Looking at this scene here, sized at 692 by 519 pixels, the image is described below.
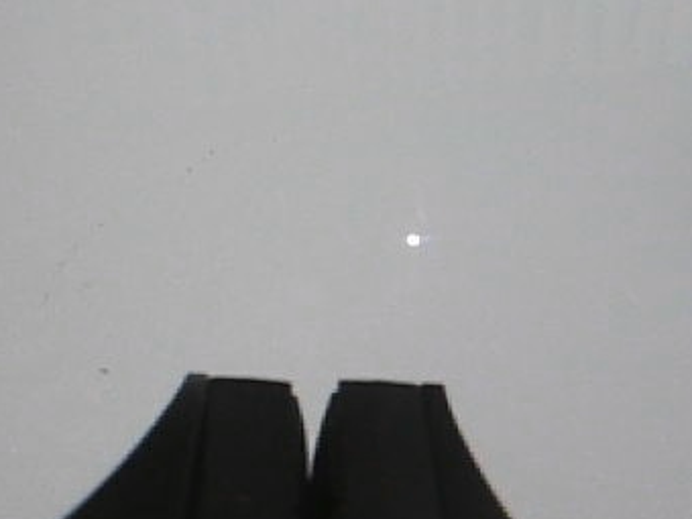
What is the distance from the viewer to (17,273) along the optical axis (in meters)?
0.397

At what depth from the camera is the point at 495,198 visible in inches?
16.63

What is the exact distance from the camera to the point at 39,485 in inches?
12.08

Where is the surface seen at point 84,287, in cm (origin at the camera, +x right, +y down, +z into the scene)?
(-10.2, 1.1, 38.6)

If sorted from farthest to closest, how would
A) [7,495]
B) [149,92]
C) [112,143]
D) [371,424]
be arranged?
[149,92] → [112,143] → [7,495] → [371,424]

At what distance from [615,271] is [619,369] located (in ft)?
0.176

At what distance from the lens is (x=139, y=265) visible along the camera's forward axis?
1.301ft

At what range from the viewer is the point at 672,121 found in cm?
46.6

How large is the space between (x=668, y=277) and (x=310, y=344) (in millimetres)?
135

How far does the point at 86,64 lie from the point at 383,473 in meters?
0.498

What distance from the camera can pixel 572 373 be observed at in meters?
0.335

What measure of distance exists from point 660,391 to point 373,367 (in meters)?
0.093

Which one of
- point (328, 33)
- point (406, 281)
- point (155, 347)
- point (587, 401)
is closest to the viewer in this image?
point (587, 401)

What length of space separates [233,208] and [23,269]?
0.090m

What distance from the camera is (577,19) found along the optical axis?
1.854 feet

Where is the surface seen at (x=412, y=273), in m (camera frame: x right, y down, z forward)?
(0.025, 0.005, 0.383)

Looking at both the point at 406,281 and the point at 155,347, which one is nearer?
the point at 155,347

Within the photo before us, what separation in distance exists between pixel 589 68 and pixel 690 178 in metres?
0.111

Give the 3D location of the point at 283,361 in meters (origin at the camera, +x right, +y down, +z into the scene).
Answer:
(-0.022, 0.035, 0.347)

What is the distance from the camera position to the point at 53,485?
30.6 cm

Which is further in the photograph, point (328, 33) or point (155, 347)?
point (328, 33)

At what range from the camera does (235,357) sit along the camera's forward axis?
349mm

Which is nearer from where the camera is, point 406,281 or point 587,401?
point 587,401
